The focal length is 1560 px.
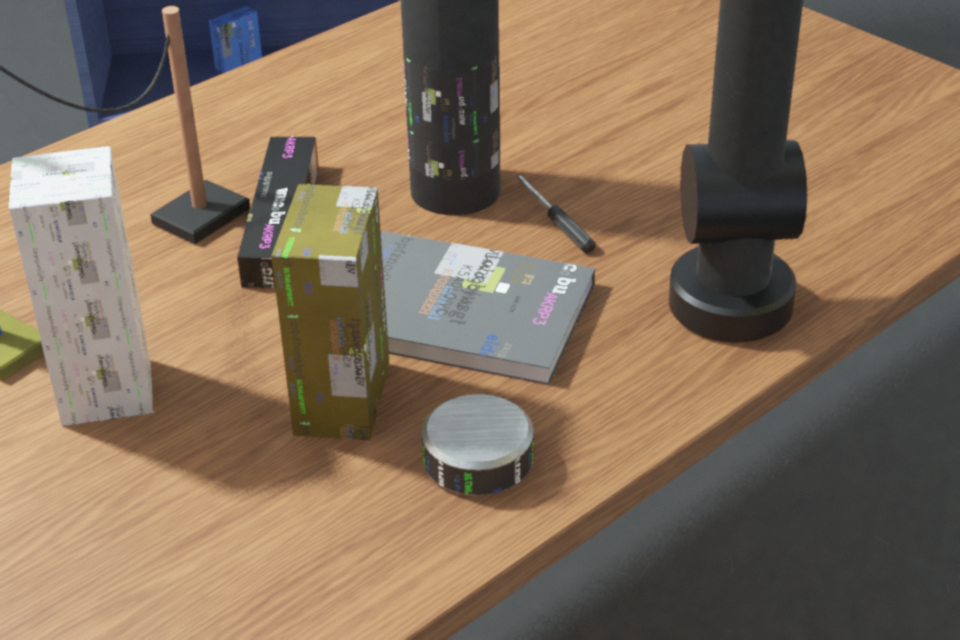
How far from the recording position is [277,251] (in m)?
1.130

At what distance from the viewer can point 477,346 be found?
1.290m

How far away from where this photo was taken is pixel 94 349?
120.8 cm

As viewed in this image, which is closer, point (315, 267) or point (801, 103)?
point (315, 267)

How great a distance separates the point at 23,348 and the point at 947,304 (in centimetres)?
171.8

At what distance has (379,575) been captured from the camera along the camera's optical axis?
1.114 meters

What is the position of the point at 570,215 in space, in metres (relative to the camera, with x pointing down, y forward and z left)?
(-0.099, 1.474, -0.086)

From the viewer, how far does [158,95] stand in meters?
2.496

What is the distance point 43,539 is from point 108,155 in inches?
11.40

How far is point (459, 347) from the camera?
1.289 meters

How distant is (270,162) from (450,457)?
0.456 meters

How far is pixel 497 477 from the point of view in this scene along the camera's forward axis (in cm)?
116.3

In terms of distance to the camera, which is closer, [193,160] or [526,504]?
[526,504]

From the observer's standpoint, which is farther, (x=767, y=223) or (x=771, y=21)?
(x=767, y=223)

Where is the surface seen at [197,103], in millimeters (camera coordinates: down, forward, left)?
(-230, 1655, 300)

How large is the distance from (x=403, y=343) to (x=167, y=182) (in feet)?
1.207

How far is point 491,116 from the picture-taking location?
4.701ft
